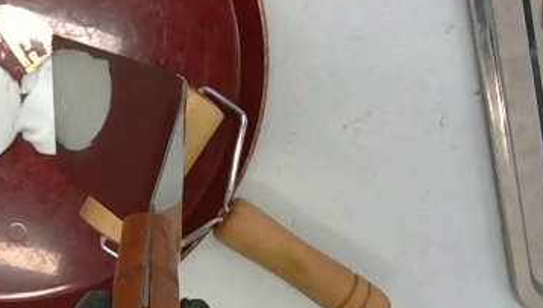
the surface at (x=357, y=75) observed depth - 44 centimetres.
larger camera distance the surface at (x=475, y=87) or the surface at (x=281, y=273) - The surface at (x=475, y=87).
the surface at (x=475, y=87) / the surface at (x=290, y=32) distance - 13 centimetres.
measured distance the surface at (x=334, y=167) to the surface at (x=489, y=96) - 11 centimetres.
